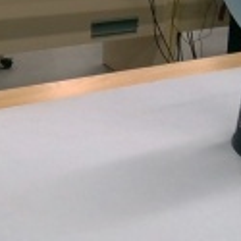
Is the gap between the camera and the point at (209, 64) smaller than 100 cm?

Yes

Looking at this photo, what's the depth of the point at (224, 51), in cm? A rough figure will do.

The camera sees the point at (224, 51) at a depth of 204 cm.

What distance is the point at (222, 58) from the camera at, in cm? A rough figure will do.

Along the camera's viewing axis, the point at (222, 58) is 69 cm out.

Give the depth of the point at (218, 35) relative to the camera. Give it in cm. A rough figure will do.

Looking through the camera, the point at (218, 35) is about 196 cm away.

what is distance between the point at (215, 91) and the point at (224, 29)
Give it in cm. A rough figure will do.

The distance from the point at (215, 91) to the point at (224, 29) is 152 cm.

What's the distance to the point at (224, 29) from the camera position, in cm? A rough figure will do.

The estimated depth of the point at (224, 29) from the camera is 195 cm.

